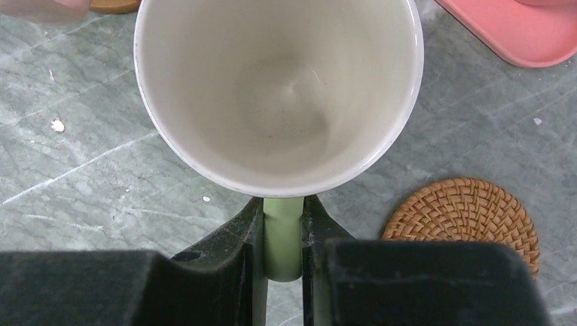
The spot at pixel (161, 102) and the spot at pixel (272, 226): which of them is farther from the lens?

the spot at pixel (272, 226)

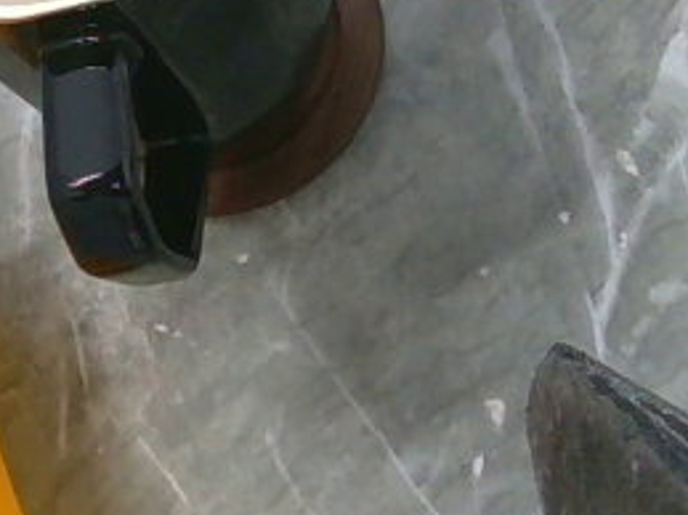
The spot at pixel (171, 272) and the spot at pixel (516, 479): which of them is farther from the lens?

the spot at pixel (516, 479)

